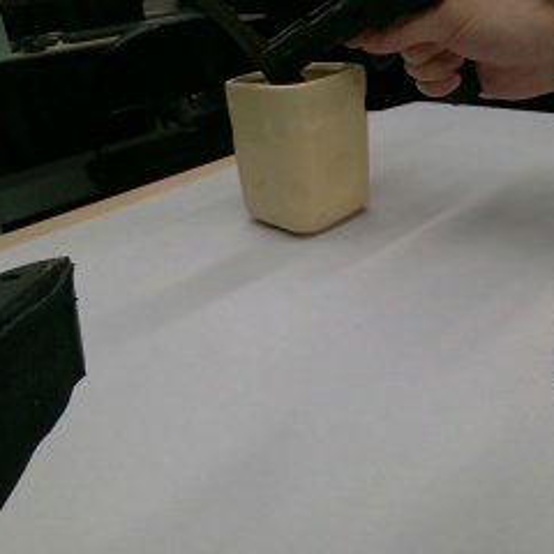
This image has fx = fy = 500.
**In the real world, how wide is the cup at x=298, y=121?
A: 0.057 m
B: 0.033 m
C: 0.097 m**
C: 0.097 m

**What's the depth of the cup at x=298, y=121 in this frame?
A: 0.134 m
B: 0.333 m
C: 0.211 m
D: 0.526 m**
B: 0.333 m

